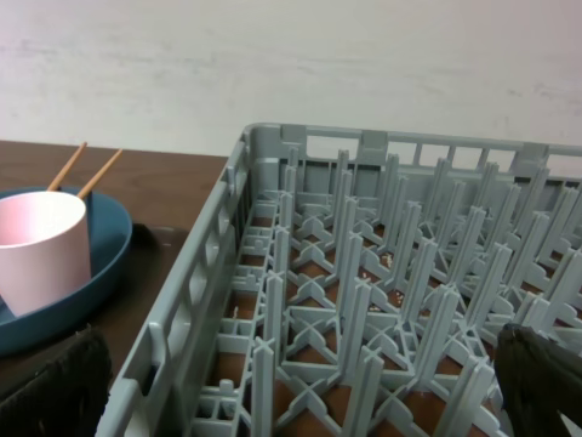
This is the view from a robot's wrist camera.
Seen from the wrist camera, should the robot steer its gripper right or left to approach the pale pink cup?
left
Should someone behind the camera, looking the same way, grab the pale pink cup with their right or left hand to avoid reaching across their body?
left
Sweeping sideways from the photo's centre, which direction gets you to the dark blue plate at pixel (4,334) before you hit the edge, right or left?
left
